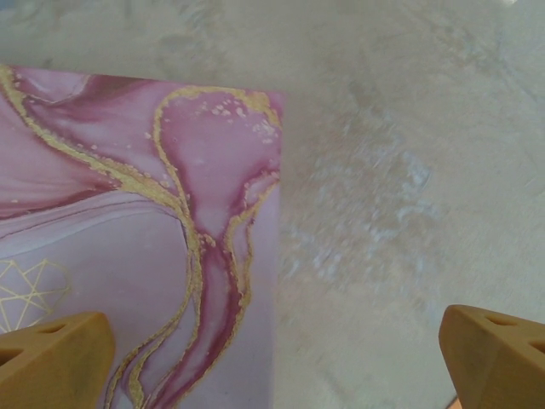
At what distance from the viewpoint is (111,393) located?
0.348ft

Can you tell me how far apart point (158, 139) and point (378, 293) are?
5.26 inches

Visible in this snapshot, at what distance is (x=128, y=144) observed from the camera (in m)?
0.123

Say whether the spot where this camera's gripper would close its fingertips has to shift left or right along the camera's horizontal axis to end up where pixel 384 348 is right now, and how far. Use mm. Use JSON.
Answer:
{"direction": "right", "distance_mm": 59}

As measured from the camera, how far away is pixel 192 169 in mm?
126

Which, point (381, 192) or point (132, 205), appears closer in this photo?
point (132, 205)

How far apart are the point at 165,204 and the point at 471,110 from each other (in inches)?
7.55

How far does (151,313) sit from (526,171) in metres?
0.226

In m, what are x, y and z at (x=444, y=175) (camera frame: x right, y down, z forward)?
(0.103, -0.016, 0.193)

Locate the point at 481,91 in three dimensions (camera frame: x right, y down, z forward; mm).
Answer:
(134, -70, 207)

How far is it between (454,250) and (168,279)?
15.7 centimetres

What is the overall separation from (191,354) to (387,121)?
160mm

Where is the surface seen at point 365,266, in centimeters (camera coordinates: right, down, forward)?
(5.2, 3.4, 17.8)

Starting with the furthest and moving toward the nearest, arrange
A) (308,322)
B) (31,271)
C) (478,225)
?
(478,225), (308,322), (31,271)

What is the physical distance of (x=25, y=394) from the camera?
0.065 m

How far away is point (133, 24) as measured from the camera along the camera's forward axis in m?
0.182

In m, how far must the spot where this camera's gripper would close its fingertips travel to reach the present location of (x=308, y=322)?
0.082

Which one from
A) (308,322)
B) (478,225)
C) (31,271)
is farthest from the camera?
(478,225)

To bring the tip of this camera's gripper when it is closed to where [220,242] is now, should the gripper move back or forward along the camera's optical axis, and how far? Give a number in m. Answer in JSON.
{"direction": "forward", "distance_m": 0.029}

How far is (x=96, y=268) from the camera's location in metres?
0.111

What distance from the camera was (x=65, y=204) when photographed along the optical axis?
11.5 centimetres

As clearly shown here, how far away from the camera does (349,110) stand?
0.192m

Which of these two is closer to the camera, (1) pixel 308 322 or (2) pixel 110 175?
(2) pixel 110 175

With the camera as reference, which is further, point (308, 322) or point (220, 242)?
point (308, 322)

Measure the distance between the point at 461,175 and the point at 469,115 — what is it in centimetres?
4.0

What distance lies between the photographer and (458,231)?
18.9 centimetres

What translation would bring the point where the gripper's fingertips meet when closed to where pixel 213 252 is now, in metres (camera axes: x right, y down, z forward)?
(-0.021, -0.016, 0.028)
